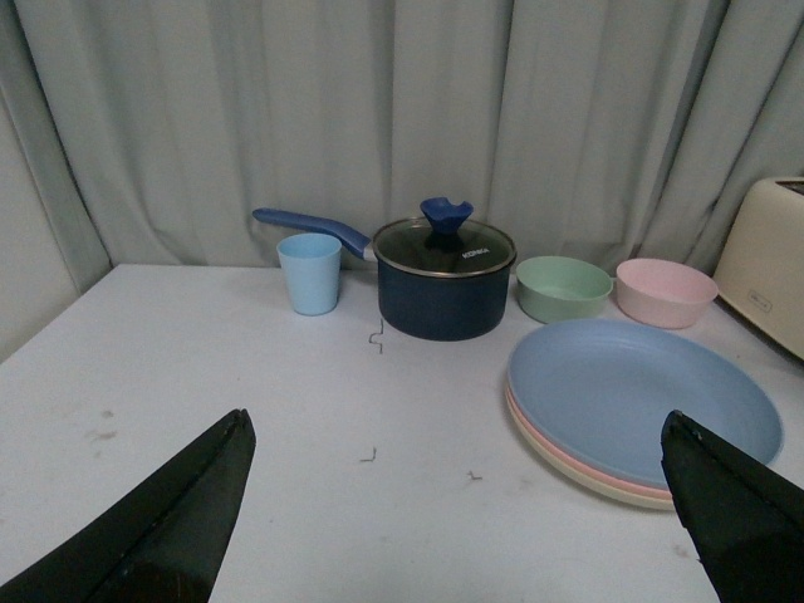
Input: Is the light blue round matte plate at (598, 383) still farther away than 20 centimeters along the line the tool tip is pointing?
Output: Yes
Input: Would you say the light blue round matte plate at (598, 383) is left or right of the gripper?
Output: It's right for the light blue round matte plate at (598, 383).
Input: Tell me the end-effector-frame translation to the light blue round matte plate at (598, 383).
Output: In the end effector's own frame, reaching the light blue round matte plate at (598, 383) takes a move of 19.0 centimeters to the right, 24.8 centimeters down and 32.1 centimeters forward.
